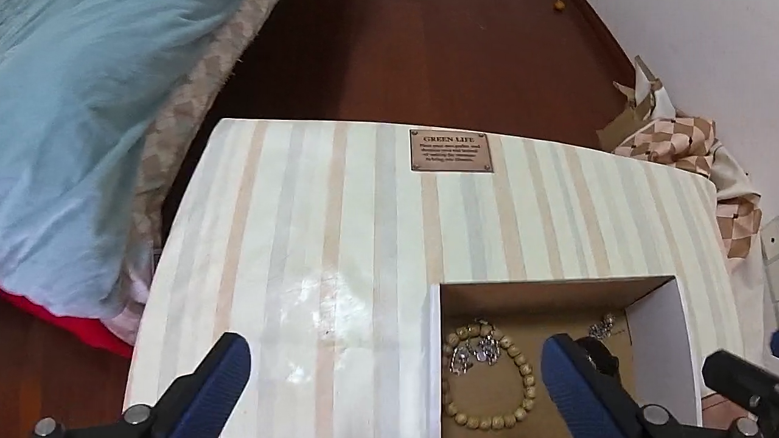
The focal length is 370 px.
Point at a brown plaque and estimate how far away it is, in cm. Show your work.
Location: (451, 151)
Endpoints: (410, 150), (490, 150)
Size in pixels = 490 - 410 = 80 px
Physical size ~ 7.5 cm
Distance = focal length * physical size / size in pixels = 370 * 7.5 / 80 = 34.7 cm
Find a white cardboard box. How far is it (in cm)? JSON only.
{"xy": [433, 382], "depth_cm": 17.6}
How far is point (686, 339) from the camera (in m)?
0.184
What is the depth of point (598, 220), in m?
0.305
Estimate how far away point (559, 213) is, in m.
0.308
